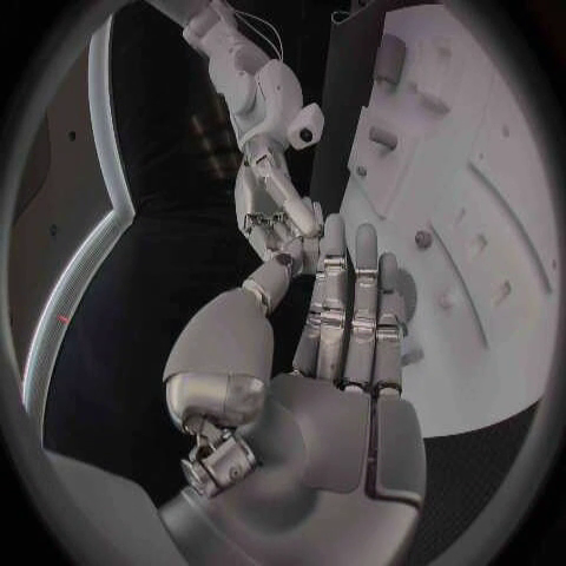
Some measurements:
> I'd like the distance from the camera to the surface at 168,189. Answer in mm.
approximately 1199 mm
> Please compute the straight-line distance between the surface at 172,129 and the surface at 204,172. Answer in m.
approximately 0.409 m
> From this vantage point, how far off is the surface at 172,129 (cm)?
approximately 82.3 cm
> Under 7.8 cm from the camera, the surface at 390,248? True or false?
false
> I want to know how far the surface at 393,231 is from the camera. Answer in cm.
approximately 18.4 cm
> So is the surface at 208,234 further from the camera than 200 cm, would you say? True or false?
false
